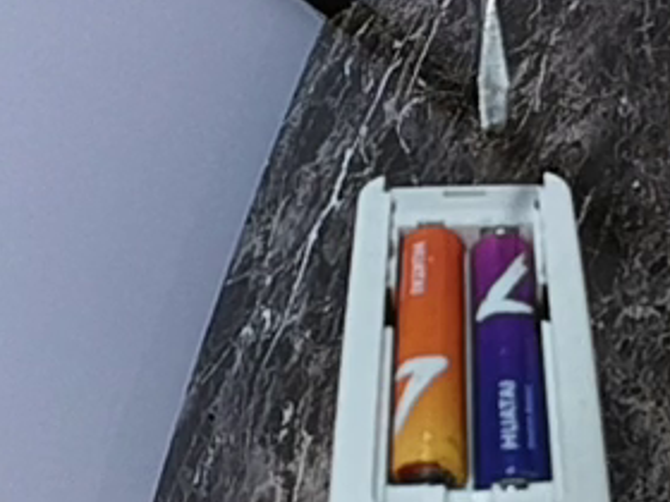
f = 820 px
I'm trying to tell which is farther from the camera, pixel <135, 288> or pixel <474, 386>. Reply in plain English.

The farther one is pixel <135, 288>.

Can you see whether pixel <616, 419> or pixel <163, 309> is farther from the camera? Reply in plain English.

The more distant is pixel <163, 309>.

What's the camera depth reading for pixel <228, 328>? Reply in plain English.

0.654 metres.

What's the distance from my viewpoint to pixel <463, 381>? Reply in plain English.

I'd say 0.110 metres.

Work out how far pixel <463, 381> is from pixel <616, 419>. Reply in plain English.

0.229 metres or so.

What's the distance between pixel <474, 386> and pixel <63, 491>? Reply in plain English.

About 0.588 metres.

